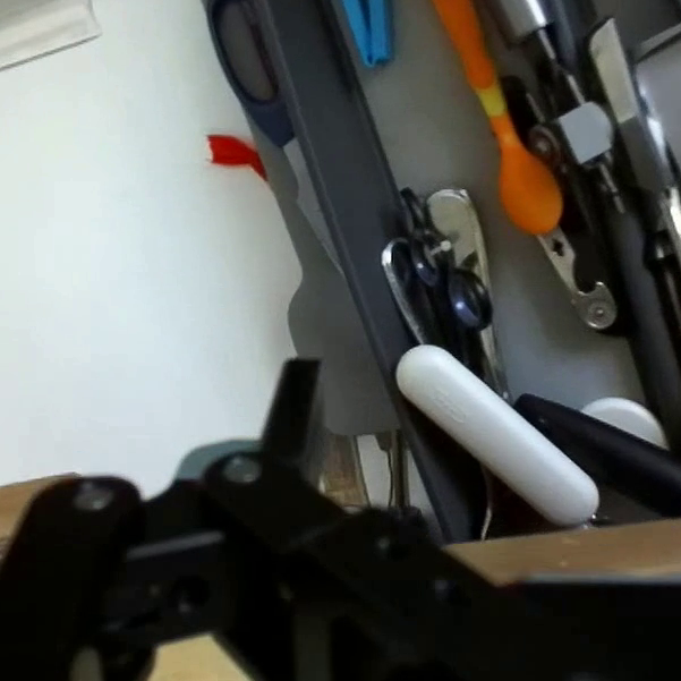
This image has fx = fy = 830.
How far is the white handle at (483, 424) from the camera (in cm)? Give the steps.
Real size ≈ 11.0 cm
Endpoints: (404, 354), (590, 517)
Apparent size = √((590 − 404)² + (517 − 354)²) = 247 px
Depth = focal length × real size ÷ apparent size = 830 × 11.0 ÷ 247 = 37.0 cm
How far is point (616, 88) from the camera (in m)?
0.322
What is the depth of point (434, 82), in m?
0.375
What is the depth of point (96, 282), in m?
0.480
